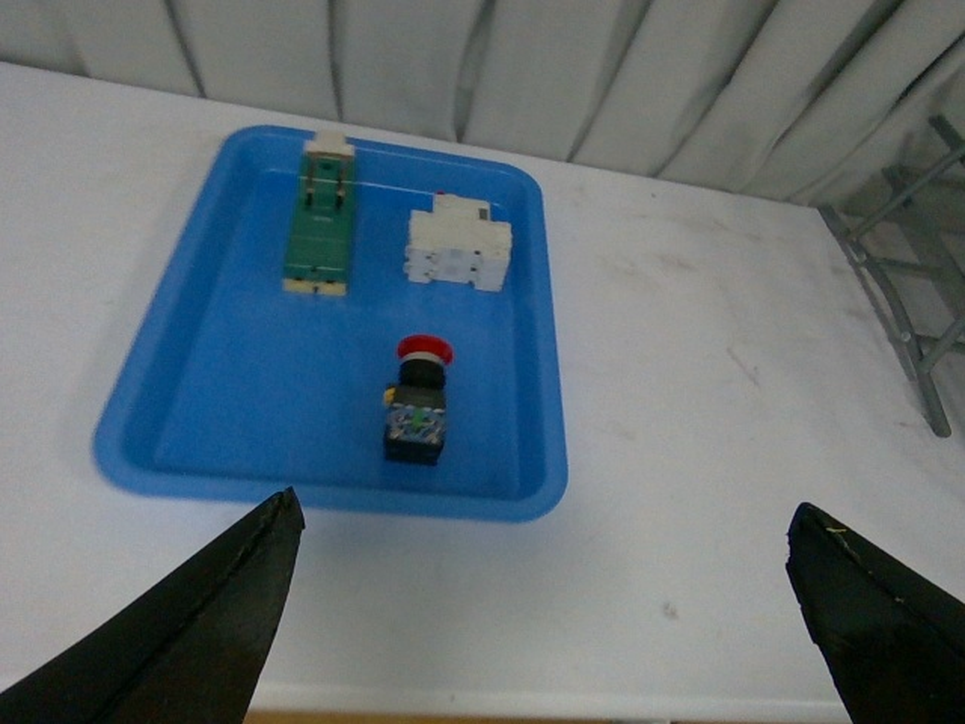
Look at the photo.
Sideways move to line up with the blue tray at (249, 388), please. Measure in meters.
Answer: left by 0.156m
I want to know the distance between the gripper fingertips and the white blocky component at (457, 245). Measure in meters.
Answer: ~0.353m
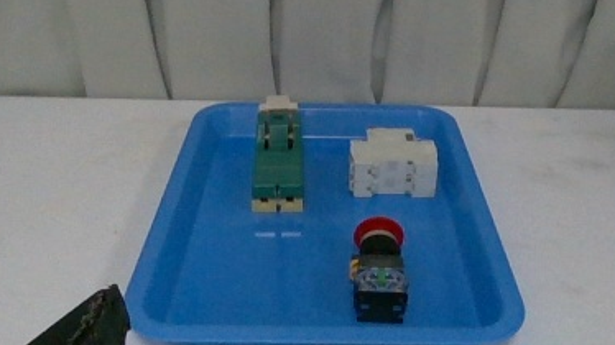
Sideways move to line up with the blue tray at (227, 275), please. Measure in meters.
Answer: left by 0.081m
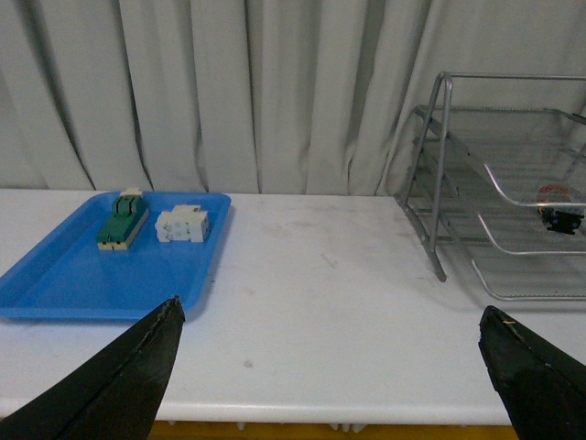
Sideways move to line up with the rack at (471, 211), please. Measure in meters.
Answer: right by 0.225m
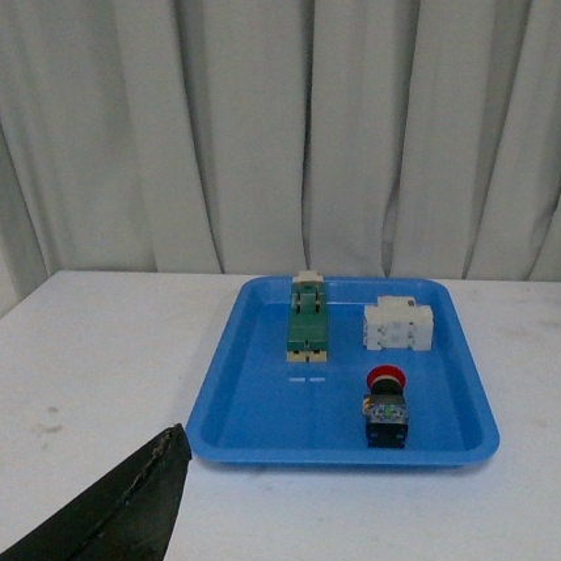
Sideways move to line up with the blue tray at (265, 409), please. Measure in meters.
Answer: left by 0.085m
